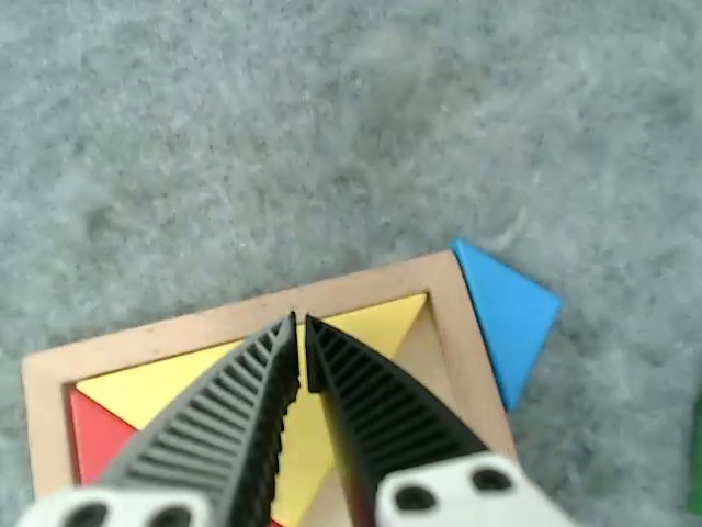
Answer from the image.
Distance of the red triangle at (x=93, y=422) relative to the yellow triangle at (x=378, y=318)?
7.9 cm
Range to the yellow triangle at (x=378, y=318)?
12.9 cm
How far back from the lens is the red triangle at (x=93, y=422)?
12.9 cm
